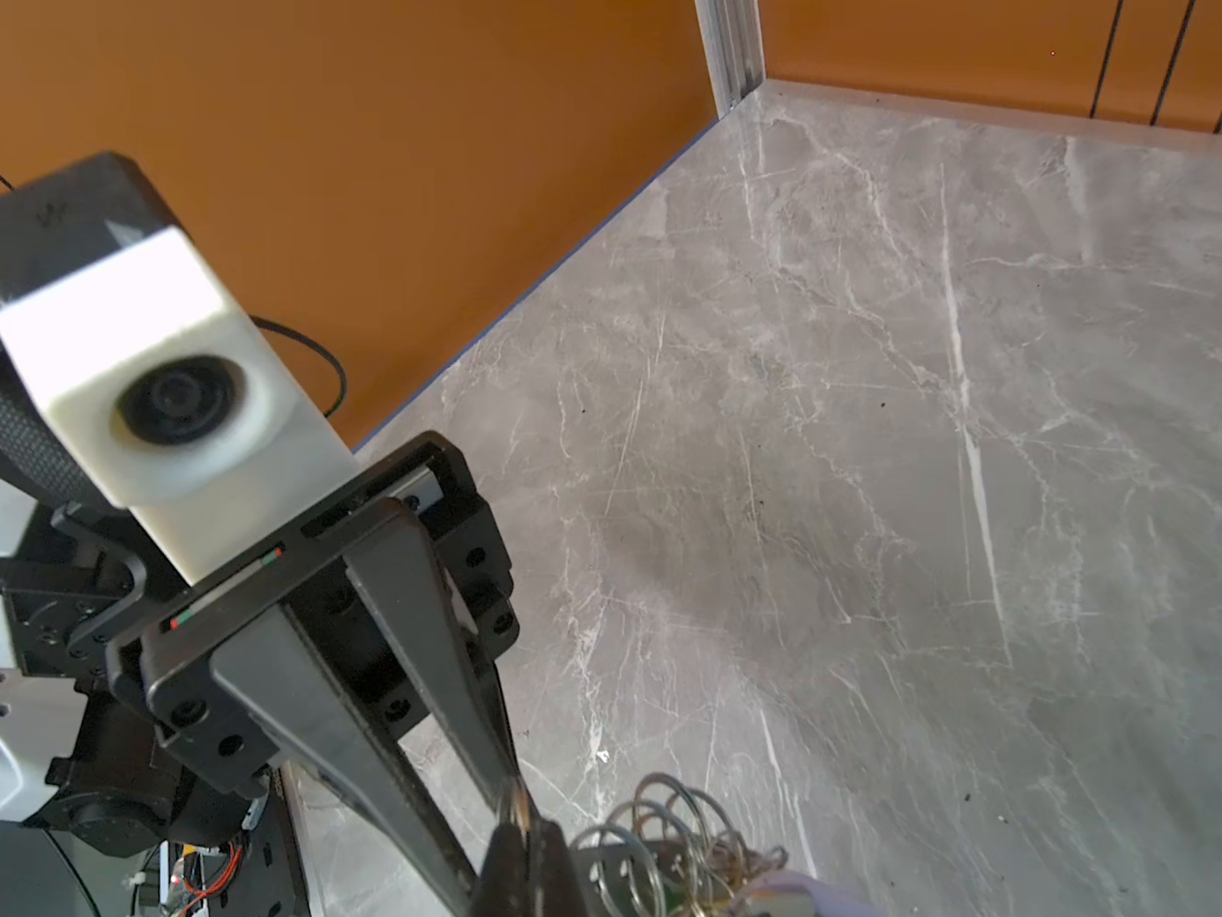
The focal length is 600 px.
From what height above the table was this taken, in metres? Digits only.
0.340
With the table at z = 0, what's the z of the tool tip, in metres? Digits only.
0.245
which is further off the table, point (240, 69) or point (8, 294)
point (8, 294)
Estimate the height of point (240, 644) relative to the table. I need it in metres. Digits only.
0.256
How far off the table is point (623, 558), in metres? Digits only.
0.000
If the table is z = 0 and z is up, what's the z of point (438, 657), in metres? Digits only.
0.238
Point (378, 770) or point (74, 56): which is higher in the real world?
point (74, 56)
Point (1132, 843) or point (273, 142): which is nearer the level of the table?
point (1132, 843)
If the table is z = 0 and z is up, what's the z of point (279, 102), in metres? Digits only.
0.239
